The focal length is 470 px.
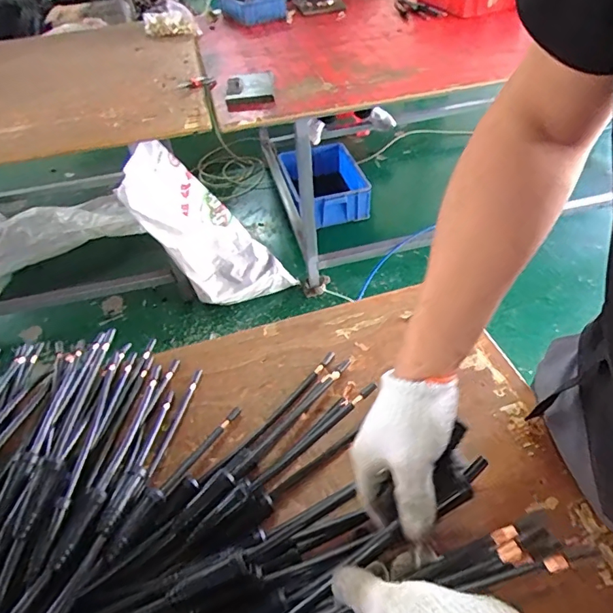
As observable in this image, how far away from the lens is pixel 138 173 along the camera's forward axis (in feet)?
4.59

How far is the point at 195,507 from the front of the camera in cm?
50.9

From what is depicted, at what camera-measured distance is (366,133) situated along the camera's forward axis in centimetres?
270.3

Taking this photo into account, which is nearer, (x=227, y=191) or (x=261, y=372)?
(x=261, y=372)

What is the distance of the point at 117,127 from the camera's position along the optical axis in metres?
1.25

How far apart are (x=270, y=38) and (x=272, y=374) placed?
5.091 ft

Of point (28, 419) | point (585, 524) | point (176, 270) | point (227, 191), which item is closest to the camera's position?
point (585, 524)

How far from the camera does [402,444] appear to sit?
37.5cm

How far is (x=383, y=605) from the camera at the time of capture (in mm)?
326

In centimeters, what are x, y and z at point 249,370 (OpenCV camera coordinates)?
(-8.4, 9.4, 68.4)

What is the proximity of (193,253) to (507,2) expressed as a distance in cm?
153.3

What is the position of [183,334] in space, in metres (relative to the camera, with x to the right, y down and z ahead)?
(-0.457, 0.103, 1.735)

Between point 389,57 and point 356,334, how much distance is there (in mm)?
1314

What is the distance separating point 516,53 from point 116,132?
4.164 feet

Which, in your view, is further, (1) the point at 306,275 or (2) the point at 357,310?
(1) the point at 306,275

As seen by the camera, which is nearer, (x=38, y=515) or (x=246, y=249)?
(x=38, y=515)

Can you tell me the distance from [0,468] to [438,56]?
5.670ft

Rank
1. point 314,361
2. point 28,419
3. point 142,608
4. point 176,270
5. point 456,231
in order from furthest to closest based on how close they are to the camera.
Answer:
1. point 176,270
2. point 314,361
3. point 28,419
4. point 142,608
5. point 456,231

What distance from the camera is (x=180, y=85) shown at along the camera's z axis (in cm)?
142.1

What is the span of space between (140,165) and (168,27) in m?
0.77

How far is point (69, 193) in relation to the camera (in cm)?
211.7

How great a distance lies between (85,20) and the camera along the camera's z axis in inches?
93.45

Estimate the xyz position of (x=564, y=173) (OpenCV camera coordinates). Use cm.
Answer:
(21.2, -10.9, 38.5)
